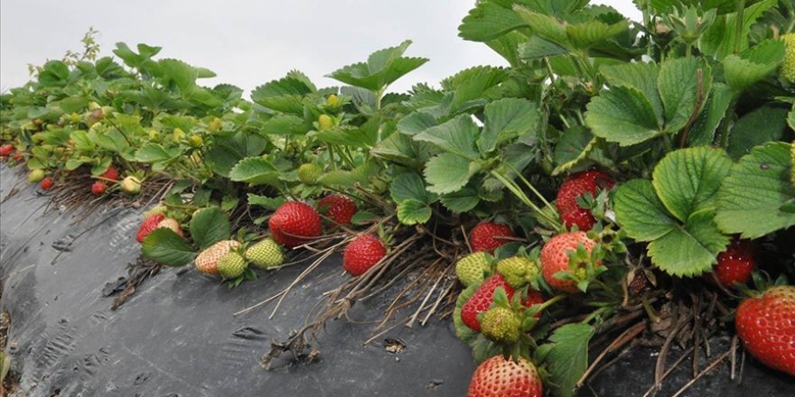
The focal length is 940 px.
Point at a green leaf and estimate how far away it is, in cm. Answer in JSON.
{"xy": [378, 69], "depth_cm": 90.0}
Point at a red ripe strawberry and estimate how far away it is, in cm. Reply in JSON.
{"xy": [579, 190], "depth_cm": 65.4}
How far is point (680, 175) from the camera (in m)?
0.60
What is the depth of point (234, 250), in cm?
91.3
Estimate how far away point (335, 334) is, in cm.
77.1
